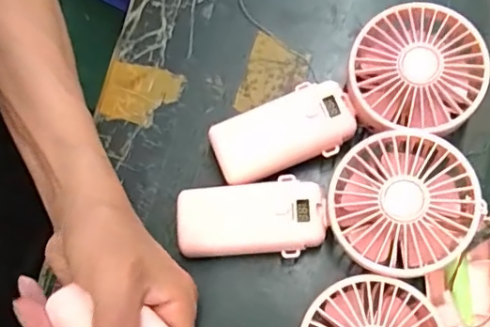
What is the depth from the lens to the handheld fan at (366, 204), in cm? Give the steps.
Edge pixels: (188, 257), (476, 172)
Real size across the line of sight ≈ 19.0 cm
Size in pixels = √((476 - 188)² + (257 - 172)²) = 300 px
Focal length ≈ 520 px
Distance = focal length × real size / size in pixels = 520 × 19.0 / 300 = 32.9 cm
